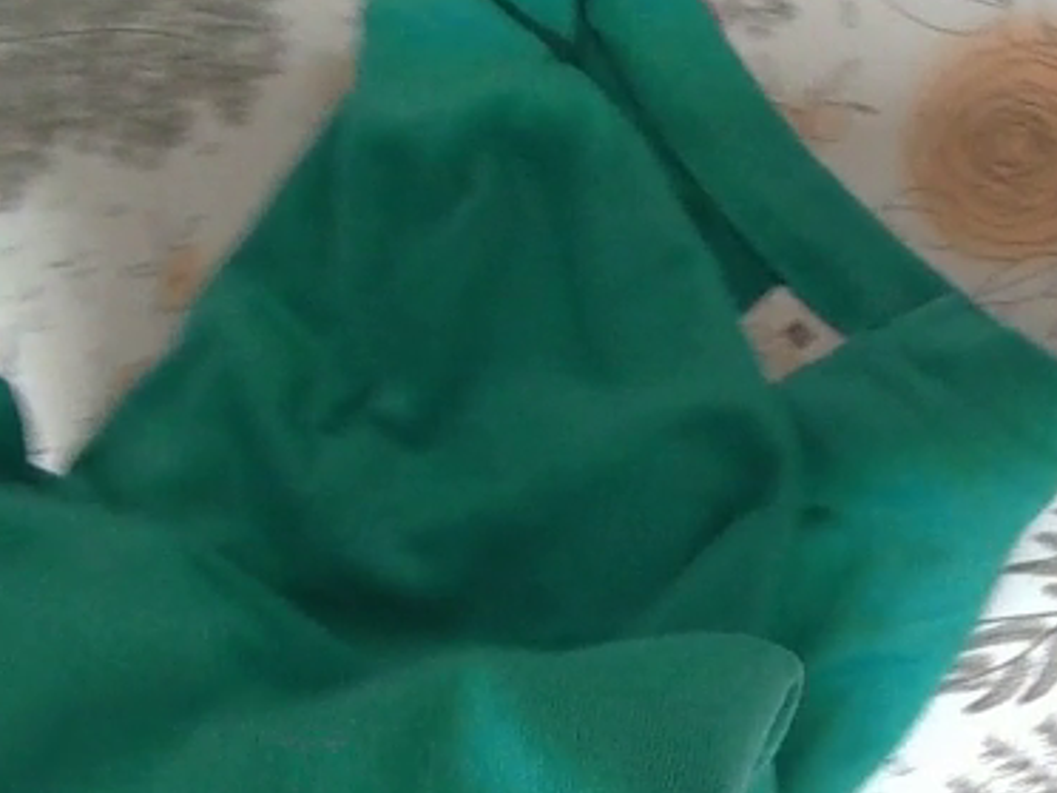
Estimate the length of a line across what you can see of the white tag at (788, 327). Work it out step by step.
Real size ~ 1.5 cm
Edges: (770, 293), (806, 361)
Apparent size = sqrt((806 - 770)**2 + (361 - 293)**2) = 77 px
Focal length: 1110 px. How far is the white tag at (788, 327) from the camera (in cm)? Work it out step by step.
Distance from the camera = focal length * real size / apparent size = 1110 * 1.5 / 77 = 21.6 cm
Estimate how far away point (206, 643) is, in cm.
17.2
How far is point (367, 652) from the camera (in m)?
0.215
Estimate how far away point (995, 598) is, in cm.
19.8
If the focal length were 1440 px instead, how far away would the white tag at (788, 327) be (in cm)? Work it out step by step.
Distance from the camera = focal length * real size / apparent size = 1440 * 1.5 / 77 = 28.1 cm
